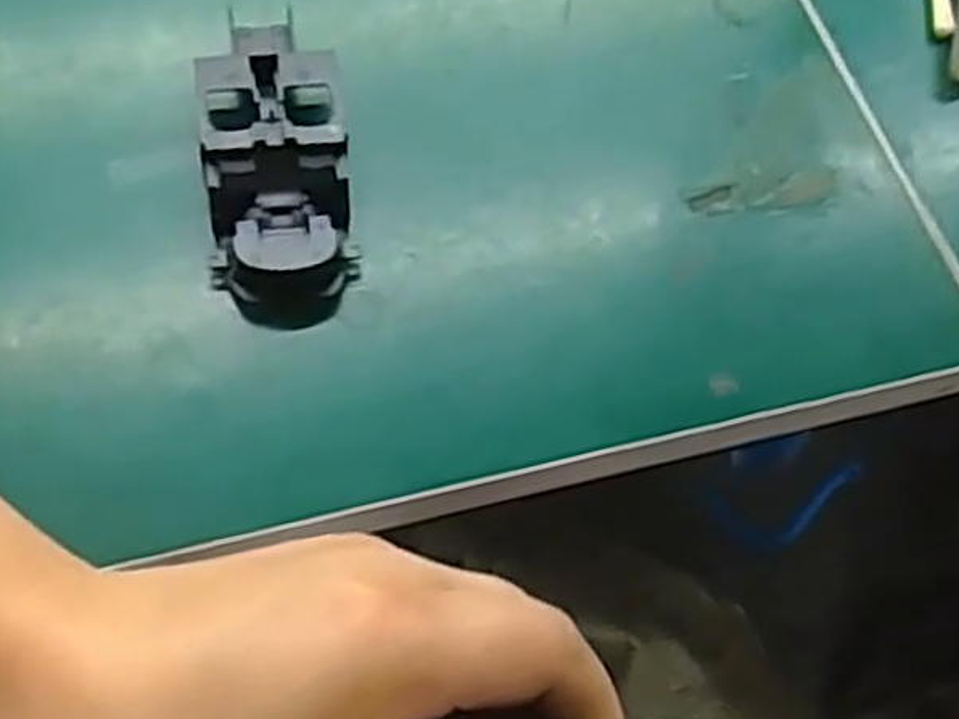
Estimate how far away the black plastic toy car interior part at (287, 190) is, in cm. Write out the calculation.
Edges: (262, 25), (289, 328)
Physical size ≈ 9.1 cm
Size in pixels = √((289 − 262)² + (328 − 25)²) = 304 px
Focal length ≈ 1070 px
Distance = focal length × physical size ÷ size in pixels = 1070 × 9.1 ÷ 304 = 32.0 cm
